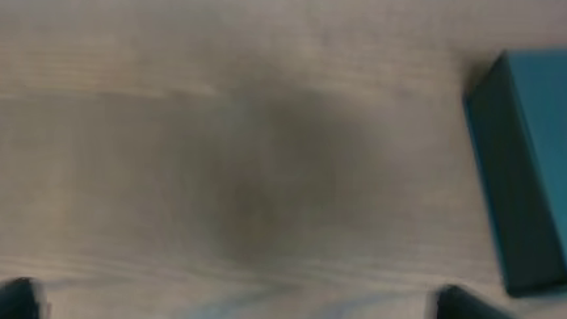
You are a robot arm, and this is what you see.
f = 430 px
### Camera distance of the surface at (x=32, y=278)? (in inches) Digits only.
13.8

### How far from the camera would you say the surface at (x=408, y=130) is? (in inches) Digits only.
16.3

### What distance separates the surface at (x=541, y=135) from the camera? (in inches) Digits only.
12.6

